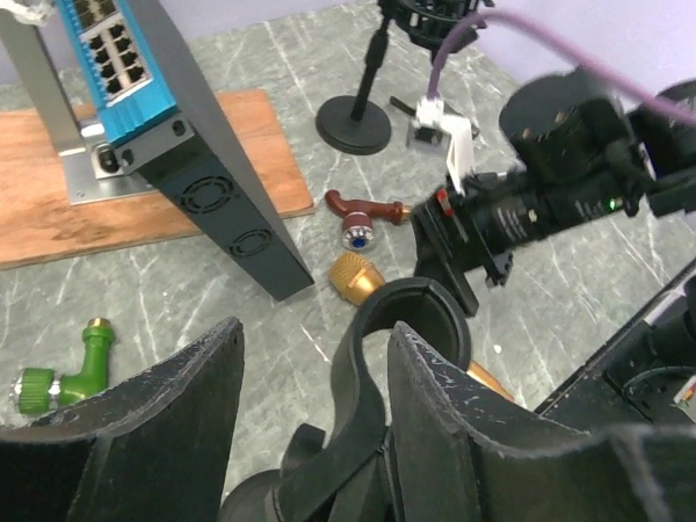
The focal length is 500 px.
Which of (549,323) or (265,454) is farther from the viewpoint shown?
(549,323)

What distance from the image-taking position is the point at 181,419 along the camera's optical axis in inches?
3.37

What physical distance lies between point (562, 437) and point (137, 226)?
1.794 feet

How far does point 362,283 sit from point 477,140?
1.164 feet

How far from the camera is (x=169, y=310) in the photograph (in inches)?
20.03

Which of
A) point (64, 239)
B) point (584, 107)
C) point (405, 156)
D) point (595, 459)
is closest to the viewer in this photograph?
point (595, 459)

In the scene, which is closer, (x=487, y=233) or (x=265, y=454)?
(x=487, y=233)

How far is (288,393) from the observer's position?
0.487 m

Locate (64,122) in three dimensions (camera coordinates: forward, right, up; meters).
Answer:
(0.491, -0.283, 0.138)

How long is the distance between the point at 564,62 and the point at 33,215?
2.684ft

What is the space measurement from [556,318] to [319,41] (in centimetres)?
56.9

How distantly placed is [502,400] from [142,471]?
0.060 meters

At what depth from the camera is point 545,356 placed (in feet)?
1.890

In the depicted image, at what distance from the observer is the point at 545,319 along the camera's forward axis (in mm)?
606

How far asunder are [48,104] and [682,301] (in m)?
0.773

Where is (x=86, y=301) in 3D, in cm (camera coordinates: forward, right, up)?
(49.5, -26.3, -4.0)

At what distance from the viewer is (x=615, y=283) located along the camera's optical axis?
2.175ft

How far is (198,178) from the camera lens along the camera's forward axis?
31.8cm

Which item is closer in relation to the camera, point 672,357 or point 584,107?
point 584,107

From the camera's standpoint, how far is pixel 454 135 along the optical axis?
0.408 m

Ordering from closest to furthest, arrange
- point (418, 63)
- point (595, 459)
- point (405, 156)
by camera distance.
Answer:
point (595, 459) < point (405, 156) < point (418, 63)

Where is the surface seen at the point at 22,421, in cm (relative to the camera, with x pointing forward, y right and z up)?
(42.0, -28.1, -13.9)

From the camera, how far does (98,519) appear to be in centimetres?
5.9
